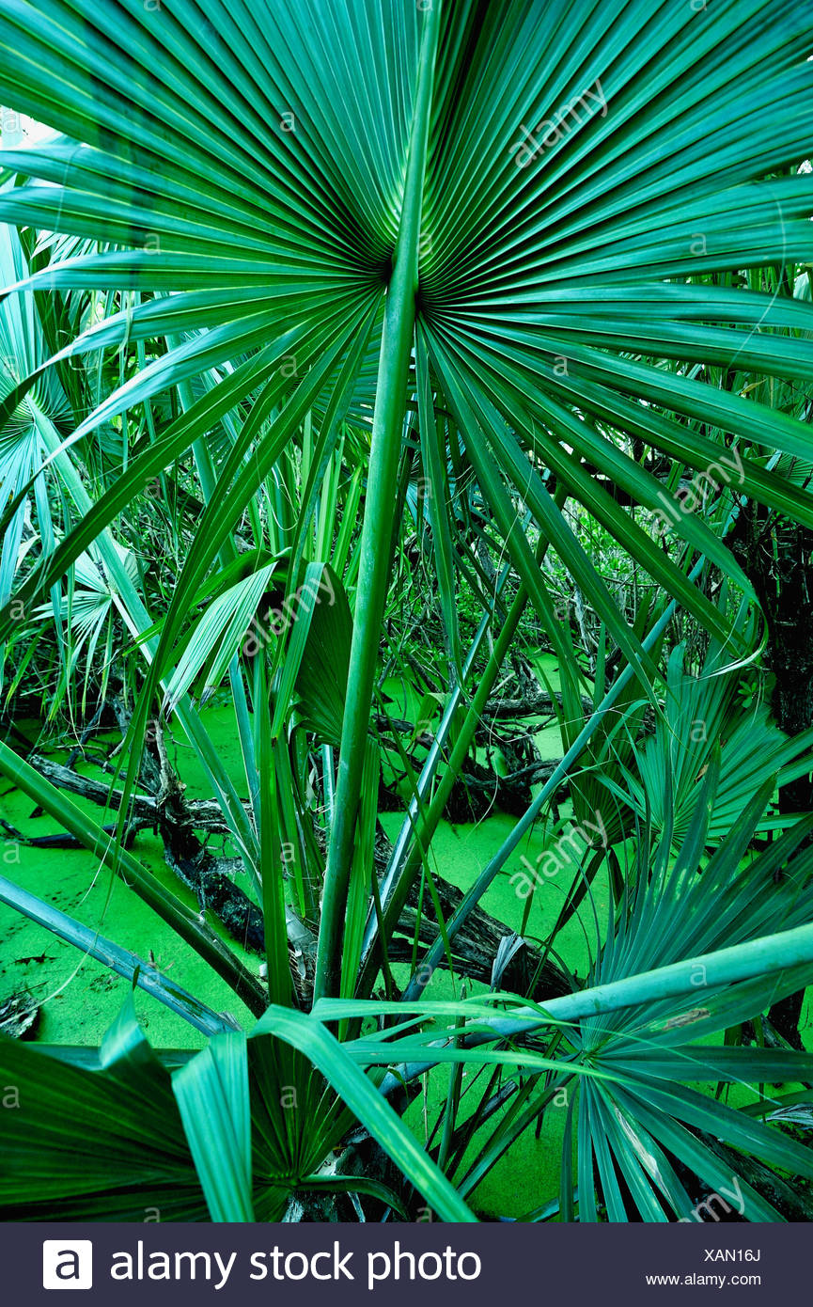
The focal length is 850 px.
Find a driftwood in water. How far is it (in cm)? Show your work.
Position in the image: (244, 910)
Edges: (33, 764), (562, 992)
Span in the image = sqrt((562 - 33)^2 + (992 - 764)^2) = 576 px
True span: about 160.0 cm
Distance from the camera = focal length * true span / span in the image = 850 * 160.0 / 576 = 236.1 cm
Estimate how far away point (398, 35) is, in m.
0.899
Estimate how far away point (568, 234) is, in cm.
97.5
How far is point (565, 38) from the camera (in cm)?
89.7
